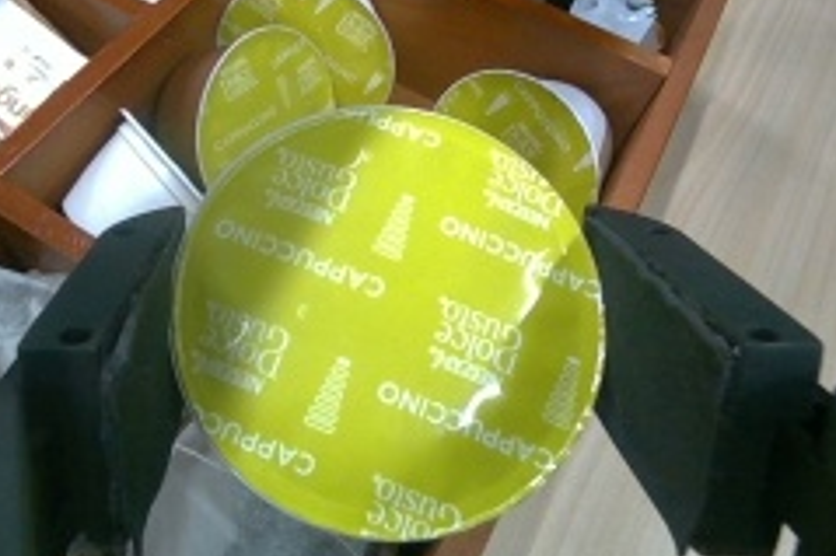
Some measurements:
Q1. Could you tell me the width of the yellow-green cappuccino capsule seen at (x=386, y=316)? Reply in plain English.
A1. Something like 46 mm.

